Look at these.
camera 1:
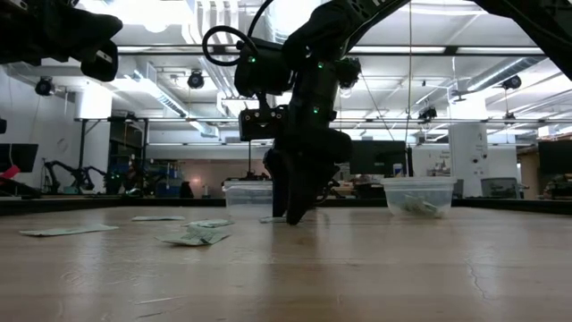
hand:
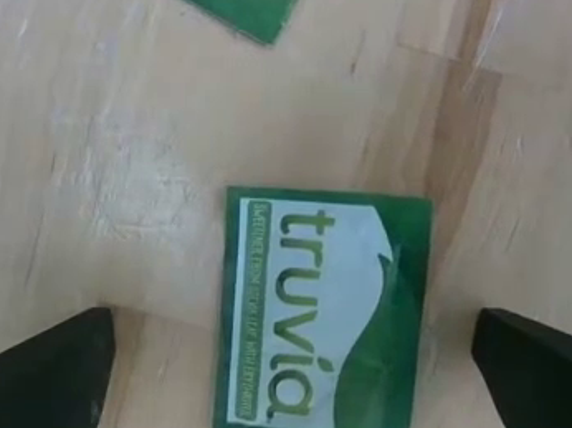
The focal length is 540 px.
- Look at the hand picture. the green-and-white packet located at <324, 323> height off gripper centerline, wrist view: Up by 0.4 cm.
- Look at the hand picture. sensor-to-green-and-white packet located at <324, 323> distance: 10.7 cm.
